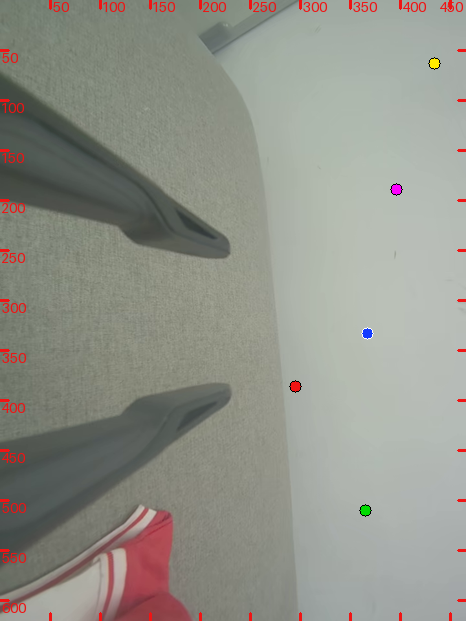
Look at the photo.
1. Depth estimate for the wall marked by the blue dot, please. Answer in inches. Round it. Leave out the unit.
23
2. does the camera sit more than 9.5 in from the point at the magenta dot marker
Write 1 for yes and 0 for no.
1
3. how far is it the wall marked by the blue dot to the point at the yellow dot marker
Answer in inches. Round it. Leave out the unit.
20
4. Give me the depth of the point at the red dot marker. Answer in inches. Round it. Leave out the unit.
26
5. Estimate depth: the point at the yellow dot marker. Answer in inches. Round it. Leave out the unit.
22
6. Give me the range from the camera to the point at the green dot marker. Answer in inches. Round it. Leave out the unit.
22
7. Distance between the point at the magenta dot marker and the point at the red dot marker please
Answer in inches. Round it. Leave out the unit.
17
